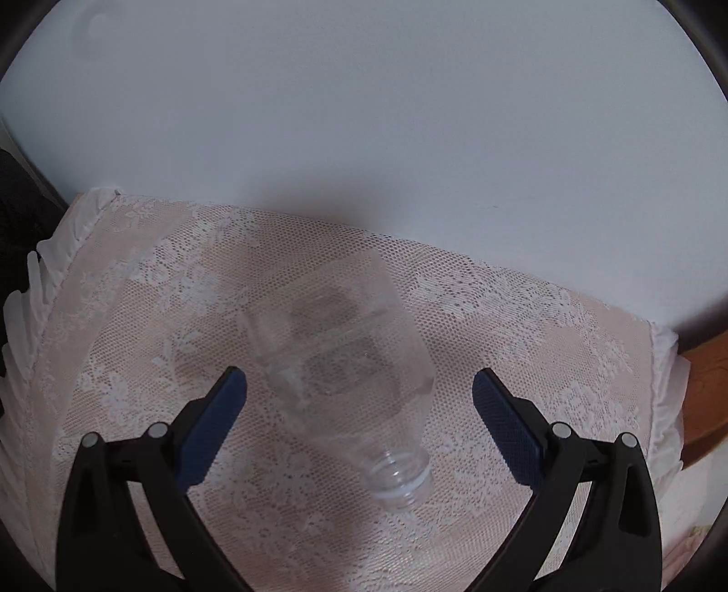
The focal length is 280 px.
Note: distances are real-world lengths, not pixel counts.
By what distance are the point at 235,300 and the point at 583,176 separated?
0.624 ft

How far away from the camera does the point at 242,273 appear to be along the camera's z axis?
0.160 m

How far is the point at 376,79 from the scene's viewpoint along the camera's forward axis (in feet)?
0.258

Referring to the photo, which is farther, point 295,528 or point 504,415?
point 295,528

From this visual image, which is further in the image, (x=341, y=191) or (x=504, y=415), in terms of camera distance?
(x=341, y=191)

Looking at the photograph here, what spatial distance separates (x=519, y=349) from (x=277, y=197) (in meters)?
0.171

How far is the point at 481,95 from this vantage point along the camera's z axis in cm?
7.3

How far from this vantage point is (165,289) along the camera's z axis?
15.3 centimetres

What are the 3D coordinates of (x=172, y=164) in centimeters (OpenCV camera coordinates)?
(-11.9, -8.5, 13.5)

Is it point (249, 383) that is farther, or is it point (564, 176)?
point (249, 383)

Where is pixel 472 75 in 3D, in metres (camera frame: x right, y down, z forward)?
(0.038, -0.075, 0.067)

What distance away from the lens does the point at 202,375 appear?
5.29 inches

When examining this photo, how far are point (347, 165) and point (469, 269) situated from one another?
0.099m

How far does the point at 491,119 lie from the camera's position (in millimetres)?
80

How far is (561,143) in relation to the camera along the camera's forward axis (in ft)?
0.248

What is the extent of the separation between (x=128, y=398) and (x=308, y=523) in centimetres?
13.0

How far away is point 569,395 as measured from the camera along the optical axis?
0.137 meters
